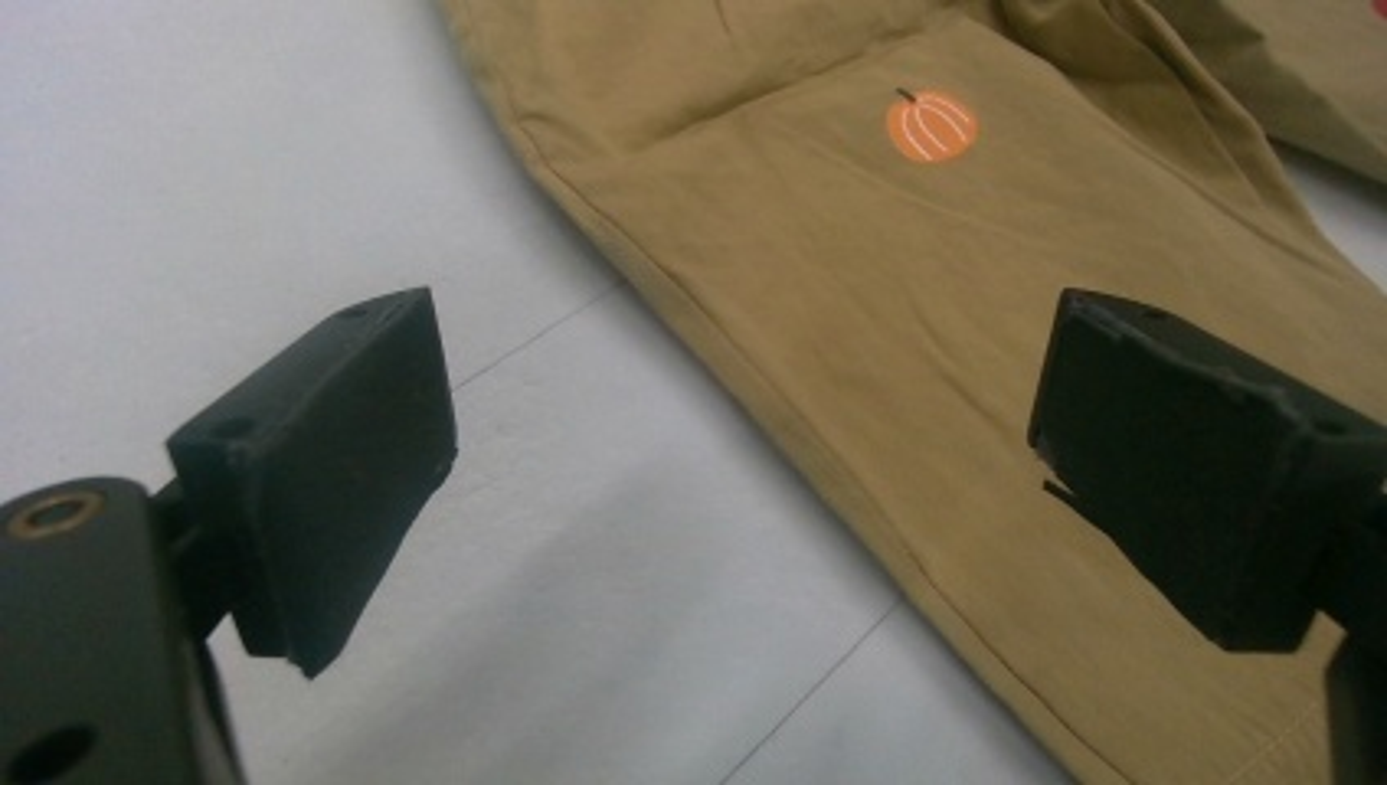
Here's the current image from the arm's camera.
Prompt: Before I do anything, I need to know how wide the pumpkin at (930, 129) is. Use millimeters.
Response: 25 millimeters

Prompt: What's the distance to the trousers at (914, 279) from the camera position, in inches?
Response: 6.8 inches

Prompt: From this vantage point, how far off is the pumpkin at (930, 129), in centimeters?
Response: 19.5 centimeters

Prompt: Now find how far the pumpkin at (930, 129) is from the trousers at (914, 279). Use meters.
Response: 0.052 meters

